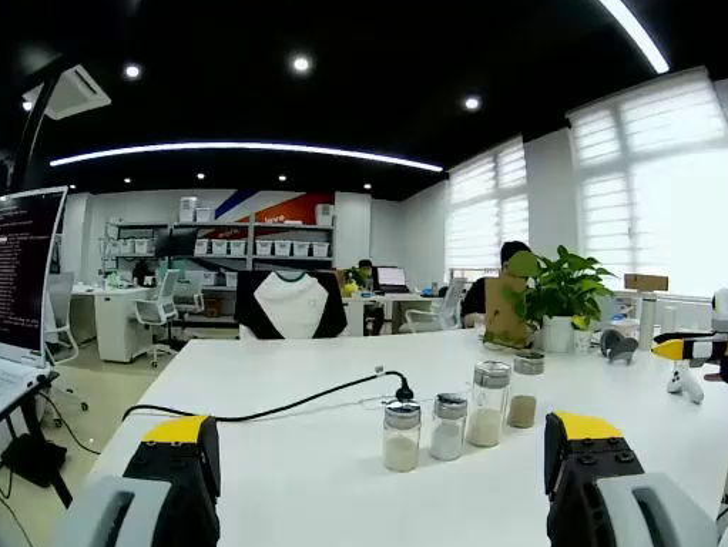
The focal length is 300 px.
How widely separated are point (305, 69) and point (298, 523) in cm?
256.3

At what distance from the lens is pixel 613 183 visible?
71.47 inches

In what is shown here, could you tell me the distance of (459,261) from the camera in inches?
161.39

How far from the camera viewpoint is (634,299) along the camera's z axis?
1.253m

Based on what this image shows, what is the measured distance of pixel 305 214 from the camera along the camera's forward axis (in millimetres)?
5328

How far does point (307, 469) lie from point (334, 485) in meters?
0.047

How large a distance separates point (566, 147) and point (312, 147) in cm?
289.3

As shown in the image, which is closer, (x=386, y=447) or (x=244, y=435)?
(x=386, y=447)

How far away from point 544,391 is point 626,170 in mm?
2395

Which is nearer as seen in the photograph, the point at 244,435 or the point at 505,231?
the point at 244,435

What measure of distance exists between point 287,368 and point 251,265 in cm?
435.7

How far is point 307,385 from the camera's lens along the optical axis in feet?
2.012

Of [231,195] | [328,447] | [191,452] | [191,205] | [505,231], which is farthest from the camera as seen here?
[231,195]

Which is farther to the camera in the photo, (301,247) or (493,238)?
(301,247)

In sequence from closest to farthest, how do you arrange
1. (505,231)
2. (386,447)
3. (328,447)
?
(386,447), (328,447), (505,231)

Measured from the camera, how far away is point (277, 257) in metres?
4.853

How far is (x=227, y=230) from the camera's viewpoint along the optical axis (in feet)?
16.129

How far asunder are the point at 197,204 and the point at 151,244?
3.696 feet

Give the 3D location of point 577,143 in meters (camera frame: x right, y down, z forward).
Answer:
(2.017, -1.293, 2.133)

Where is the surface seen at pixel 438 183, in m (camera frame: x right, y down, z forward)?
(1.203, -1.503, 4.680)

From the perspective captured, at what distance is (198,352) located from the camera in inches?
31.14

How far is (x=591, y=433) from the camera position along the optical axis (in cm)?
7.2

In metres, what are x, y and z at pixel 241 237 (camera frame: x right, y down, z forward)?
(-2.178, -0.655, 4.982)
